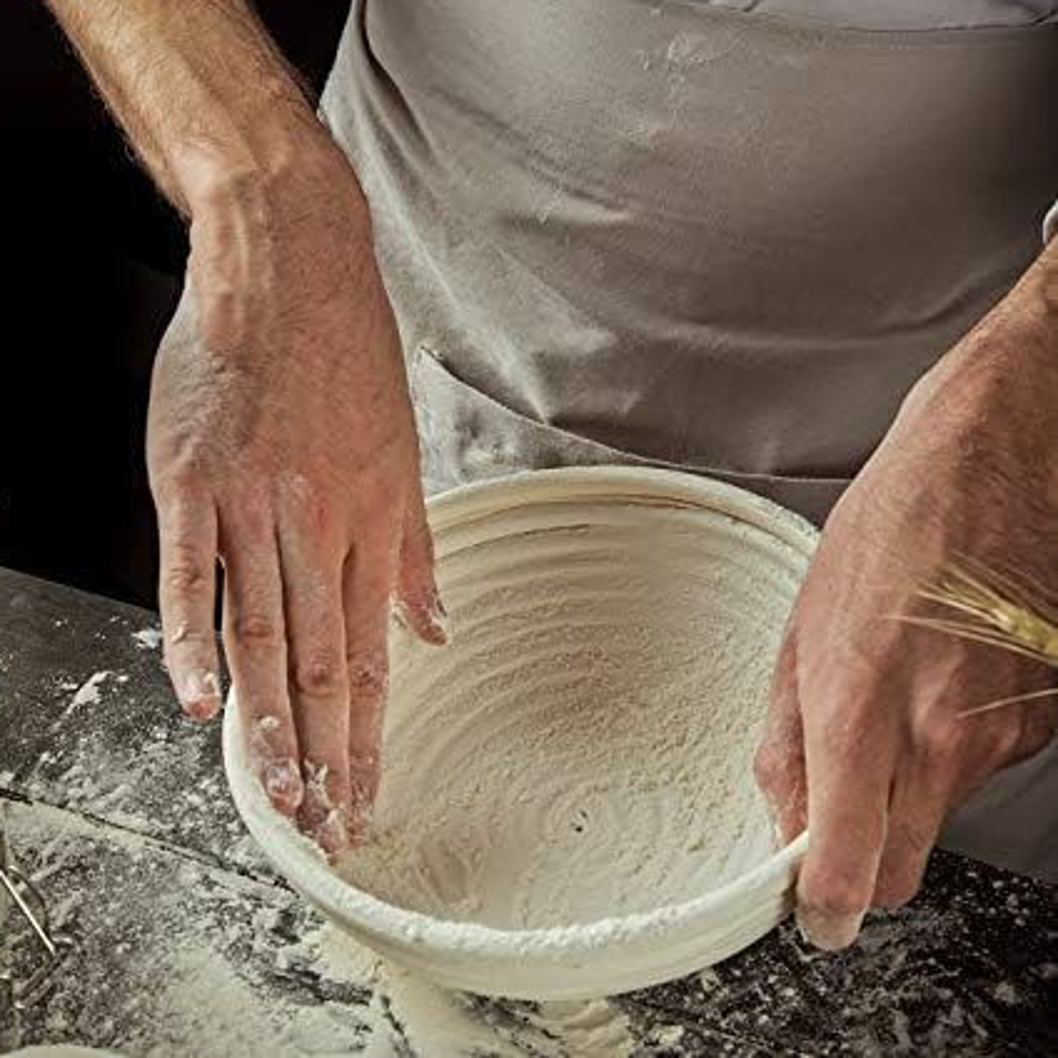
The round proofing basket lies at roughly 122.2cm from the camera.
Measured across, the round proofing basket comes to 21.2cm.
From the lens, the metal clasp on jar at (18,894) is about 116.6cm away.
